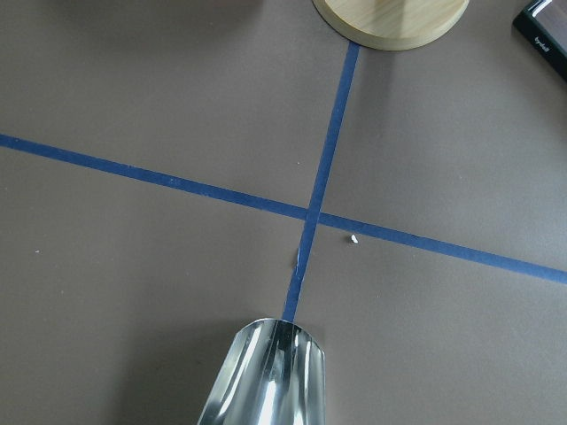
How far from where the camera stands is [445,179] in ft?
1.144

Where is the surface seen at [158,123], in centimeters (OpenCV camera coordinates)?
(-10.8, -7.5, 35.0)

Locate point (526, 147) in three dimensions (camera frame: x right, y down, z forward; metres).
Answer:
(0.209, -0.055, 0.353)

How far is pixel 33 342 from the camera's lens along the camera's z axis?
330mm

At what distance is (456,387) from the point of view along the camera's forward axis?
0.332 metres

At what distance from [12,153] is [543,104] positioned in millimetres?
458

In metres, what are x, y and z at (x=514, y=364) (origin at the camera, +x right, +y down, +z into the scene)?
(0.188, 0.125, 0.334)

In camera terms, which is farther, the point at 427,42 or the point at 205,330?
the point at 427,42

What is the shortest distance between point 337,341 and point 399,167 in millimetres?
154

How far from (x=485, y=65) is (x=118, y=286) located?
1.202 ft

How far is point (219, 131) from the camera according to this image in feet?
1.147

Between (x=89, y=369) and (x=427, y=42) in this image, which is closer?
(x=89, y=369)

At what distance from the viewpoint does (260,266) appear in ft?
1.112

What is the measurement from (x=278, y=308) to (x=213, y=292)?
0.182 feet

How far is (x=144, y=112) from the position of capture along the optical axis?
1.149ft

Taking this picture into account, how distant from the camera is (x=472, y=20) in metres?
0.364

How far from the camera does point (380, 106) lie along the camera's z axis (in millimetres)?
354

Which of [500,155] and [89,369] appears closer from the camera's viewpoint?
[89,369]

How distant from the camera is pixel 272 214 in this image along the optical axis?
0.343m

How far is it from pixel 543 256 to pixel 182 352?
0.310m

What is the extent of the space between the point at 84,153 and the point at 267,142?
154 millimetres
